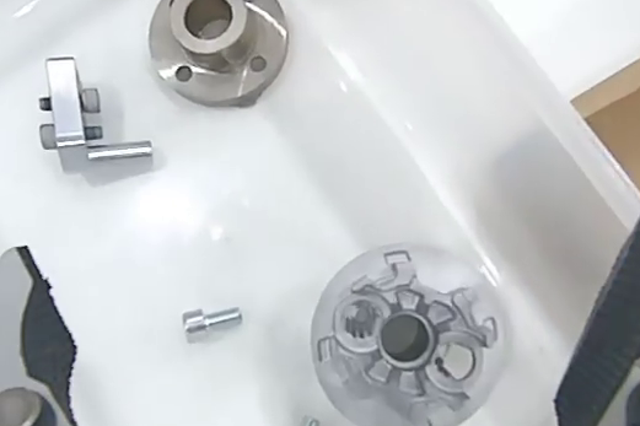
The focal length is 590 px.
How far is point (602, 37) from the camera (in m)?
0.247
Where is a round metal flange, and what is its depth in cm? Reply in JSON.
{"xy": [218, 32], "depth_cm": 23.7}
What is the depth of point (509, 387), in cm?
22.3
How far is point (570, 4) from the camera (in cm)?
24.9
